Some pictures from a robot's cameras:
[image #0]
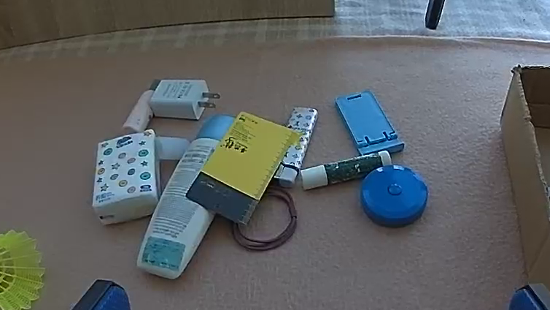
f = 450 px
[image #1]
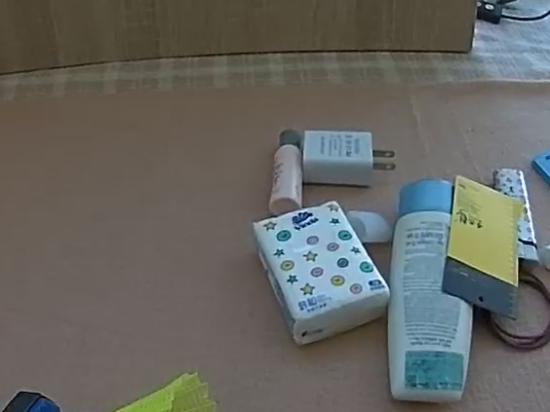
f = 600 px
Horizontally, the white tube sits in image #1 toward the right.
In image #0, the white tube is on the left.
